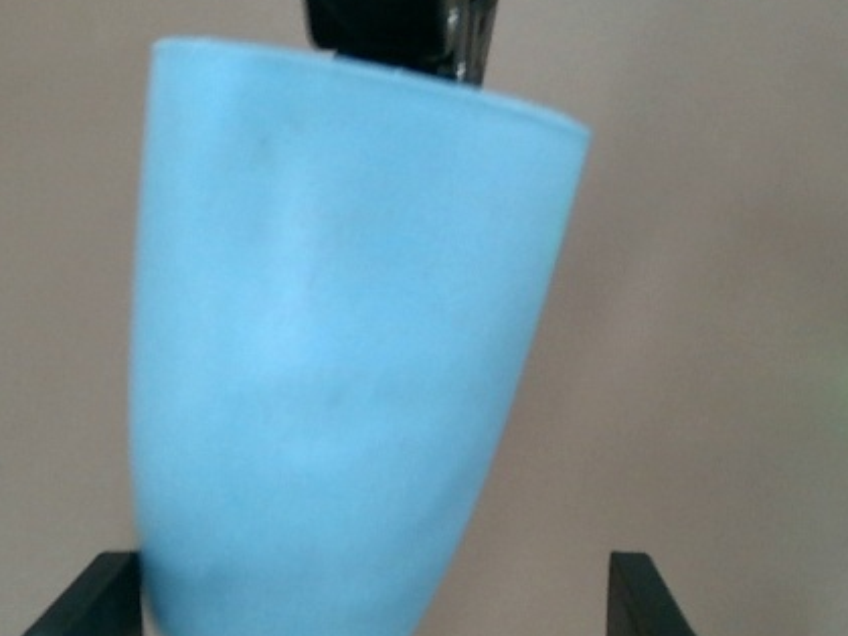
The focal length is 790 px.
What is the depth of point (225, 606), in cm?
13.6
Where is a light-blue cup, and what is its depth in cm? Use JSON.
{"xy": [353, 221], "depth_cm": 11.3}
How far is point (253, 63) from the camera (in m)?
0.11
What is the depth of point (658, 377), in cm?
65.0
